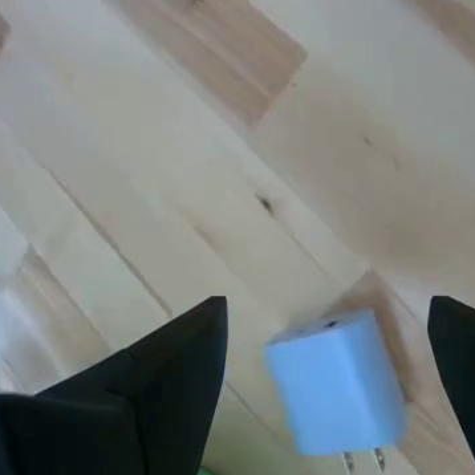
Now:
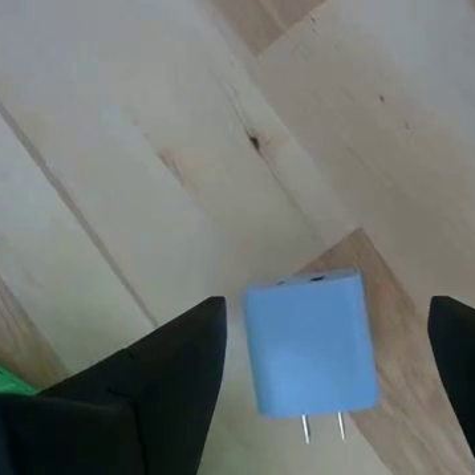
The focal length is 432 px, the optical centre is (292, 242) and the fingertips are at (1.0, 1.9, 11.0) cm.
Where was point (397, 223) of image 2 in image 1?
[406, 259]
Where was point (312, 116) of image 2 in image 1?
[308, 171]
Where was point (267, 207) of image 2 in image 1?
[286, 261]
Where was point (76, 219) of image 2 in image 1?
[147, 291]
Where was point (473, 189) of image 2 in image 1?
out of view
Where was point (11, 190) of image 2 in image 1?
[102, 273]
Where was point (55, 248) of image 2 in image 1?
[137, 316]
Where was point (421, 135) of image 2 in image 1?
[412, 171]
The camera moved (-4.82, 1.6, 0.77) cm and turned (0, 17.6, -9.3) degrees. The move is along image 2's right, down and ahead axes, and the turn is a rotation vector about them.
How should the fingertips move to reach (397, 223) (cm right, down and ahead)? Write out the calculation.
In image 1: (406, 259)
Lens distortion: small
Without the rotation = (406, 259) rotated by (0, -17.6, 9.3) degrees = (267, 266)
Shift in x = 267 - 397 = -130 px
Pixels from centre = 267 - 292 = -25 px
Depth = (focal length * move right - pixels from centre * move ahead) / shift = (432 * (-4.82) - (-25) * 0.77) / (-130) = (-2082.24 - (-19.25)) / (-130) = -2062.99 / (-130) = 15.9 cm
Right of the camera = (x - centre x) * depth / focal length = (397 - 292) * 15.9 / 432 = 3.9 cm
Down from the camera = (y - centre y) * depth / focal length = (223 - 242) * 15.9 / 432 = -0.7 cm
Offset = (right, down, depth) - fingertips = (3.9, -0.7, 15.9) - (1.0, 1.9, 11.0) = (2.9, -2.6, 4.9) cm
Between the fingers? no
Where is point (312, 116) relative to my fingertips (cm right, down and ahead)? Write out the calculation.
In image 1: (308, 171)
Lens distortion: small
Without the rotation = (308, 171) rotated by (0, -17.6, 9.3) degrees = (185, 161)
Shift in x = 185 - 312 = -127 px
Pixels from centre = 185 - 292 = -107 px
Depth = (focal length * move right - pixels from centre * move ahead) / shift = (432 * (-4.82) - (-107) * 0.77) / (-127) = (-2082.24 - (-82.39)) / (-127) = -1999.85 / (-127) = 15.7 cm
Right of the camera = (x - centre x) * depth / focal length = (312 - 292) * 15.7 / 432 = 0.7 cm
Down from the camera = (y - centre y) * depth / focal length = (116 - 242) * 15.7 / 432 = -4.6 cm
Offset = (right, down, depth) - fingertips = (0.7, -4.6, 15.7) - (1.0, 1.9, 11.0) = (-0.3, -6.5, 4.7) cm
Between the fingers? no
